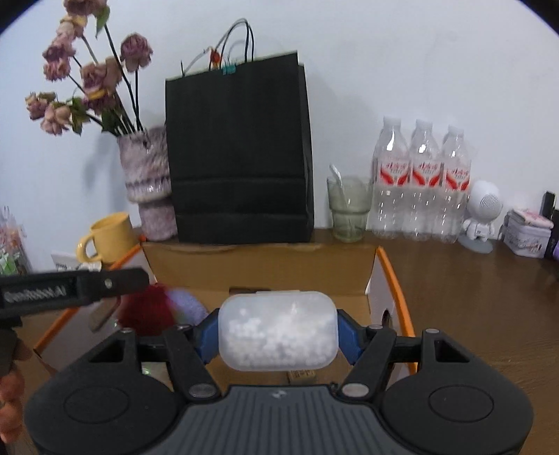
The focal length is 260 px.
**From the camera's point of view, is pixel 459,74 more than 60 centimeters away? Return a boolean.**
False

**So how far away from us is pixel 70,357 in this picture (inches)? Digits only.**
7.6

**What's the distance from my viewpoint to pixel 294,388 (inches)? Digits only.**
2.2

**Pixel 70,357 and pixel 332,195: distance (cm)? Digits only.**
47.3

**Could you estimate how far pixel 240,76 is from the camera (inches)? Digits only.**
13.5

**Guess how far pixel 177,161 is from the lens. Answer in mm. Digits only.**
430

